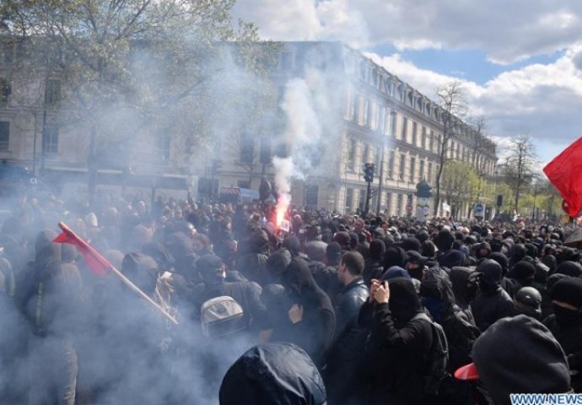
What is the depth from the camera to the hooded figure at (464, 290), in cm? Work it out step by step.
Opposite edges: (461, 266), (465, 309)
Real span parallel to the image plane ≈ 37.1 cm
Span in the image = √((465 - 461)² + (309 - 266)²) = 43 px
Focal length ≈ 520 px
Distance from the camera = focal length · real span / span in the image = 520 · 37.1 / 43 = 448.7 cm
